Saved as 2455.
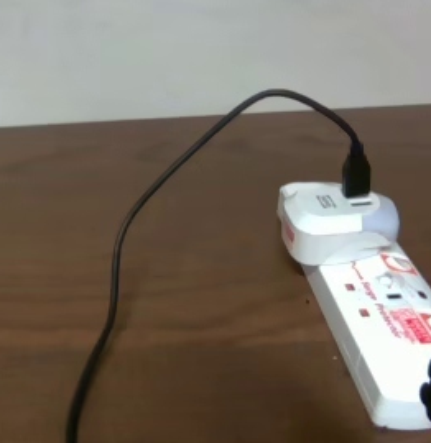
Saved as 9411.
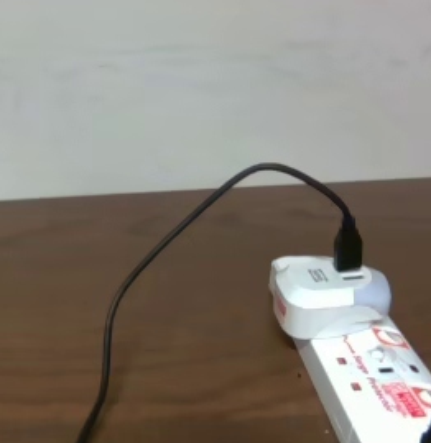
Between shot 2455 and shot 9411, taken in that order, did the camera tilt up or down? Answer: Up
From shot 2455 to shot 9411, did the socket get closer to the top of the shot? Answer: No
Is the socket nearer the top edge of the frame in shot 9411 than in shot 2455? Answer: No
